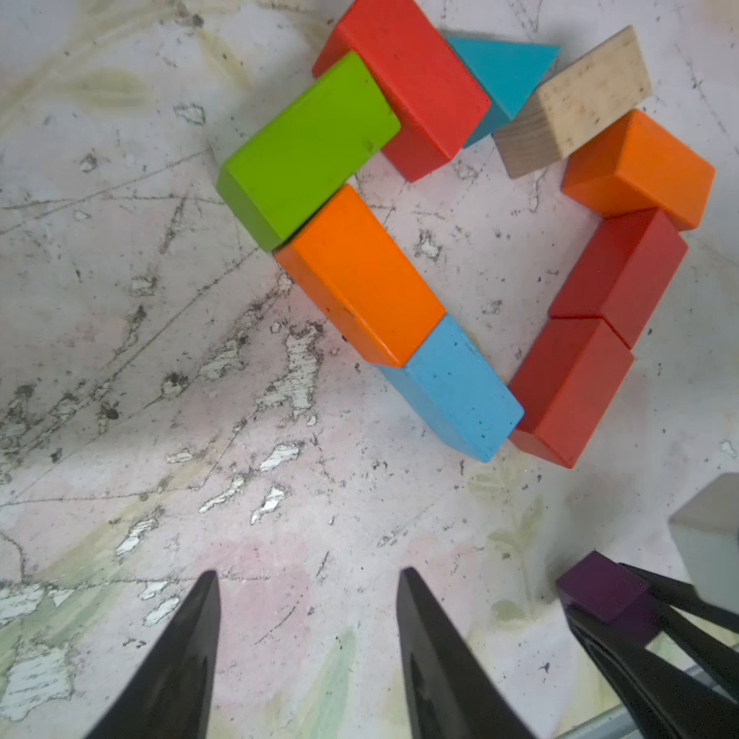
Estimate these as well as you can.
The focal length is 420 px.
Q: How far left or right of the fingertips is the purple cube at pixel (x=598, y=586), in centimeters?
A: right by 14.3
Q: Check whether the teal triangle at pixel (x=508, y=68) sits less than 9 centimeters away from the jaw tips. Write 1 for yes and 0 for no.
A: 0
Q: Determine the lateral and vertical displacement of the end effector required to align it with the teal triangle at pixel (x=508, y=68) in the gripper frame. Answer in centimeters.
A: right by 7.7, then up by 11.0
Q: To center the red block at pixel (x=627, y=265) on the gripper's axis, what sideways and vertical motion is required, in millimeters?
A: right by 145, then up by 39
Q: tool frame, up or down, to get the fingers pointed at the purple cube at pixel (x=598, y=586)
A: down
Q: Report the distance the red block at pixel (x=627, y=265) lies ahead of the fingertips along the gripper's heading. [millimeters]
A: 124
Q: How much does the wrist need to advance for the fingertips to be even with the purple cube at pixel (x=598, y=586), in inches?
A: 2.9
